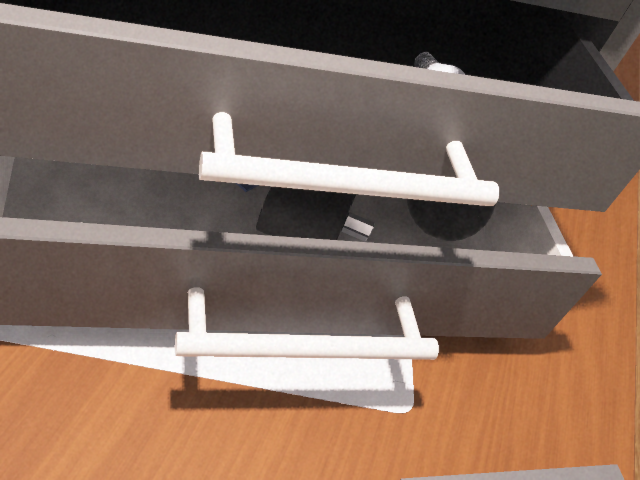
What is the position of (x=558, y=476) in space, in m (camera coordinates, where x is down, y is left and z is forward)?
(0.109, -0.110, 0.314)

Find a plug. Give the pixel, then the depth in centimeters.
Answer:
(311, 215), 39.1 centimeters

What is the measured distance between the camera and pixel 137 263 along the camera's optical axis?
31.0cm

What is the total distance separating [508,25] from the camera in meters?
0.464

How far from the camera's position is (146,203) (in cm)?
40.5

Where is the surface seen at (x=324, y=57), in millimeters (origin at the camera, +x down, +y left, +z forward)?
(-75, -2, 282)

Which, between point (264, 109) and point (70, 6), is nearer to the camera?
point (264, 109)

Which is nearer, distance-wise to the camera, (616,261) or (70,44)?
(70,44)

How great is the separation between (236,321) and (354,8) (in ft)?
0.752

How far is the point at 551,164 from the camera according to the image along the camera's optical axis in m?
0.341

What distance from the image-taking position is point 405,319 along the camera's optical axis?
35.3 centimetres

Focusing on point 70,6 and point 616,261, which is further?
point 616,261

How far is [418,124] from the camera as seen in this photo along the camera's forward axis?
307 millimetres

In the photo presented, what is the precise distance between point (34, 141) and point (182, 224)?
0.423 feet

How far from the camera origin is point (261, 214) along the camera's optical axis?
395 mm

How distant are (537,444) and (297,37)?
277 mm

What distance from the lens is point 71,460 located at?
1.034 feet

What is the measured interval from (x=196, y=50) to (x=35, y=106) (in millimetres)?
69
